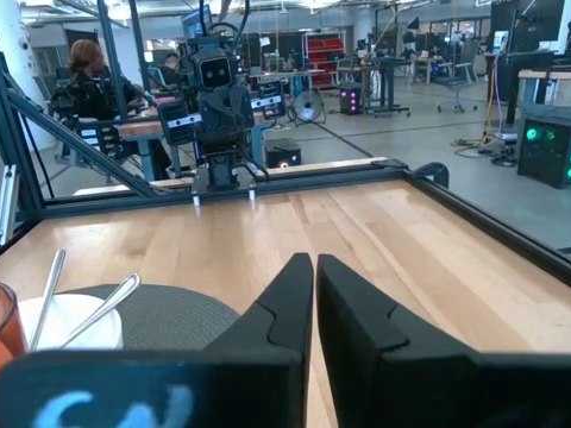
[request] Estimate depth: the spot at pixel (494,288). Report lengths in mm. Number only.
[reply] 437
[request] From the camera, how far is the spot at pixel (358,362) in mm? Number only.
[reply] 67
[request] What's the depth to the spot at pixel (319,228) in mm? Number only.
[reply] 603
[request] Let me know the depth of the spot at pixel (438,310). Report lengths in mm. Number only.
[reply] 409
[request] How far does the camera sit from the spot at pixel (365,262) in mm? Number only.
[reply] 506
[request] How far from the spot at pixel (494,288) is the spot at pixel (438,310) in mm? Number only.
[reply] 81
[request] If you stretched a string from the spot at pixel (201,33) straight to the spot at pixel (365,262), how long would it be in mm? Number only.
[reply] 445
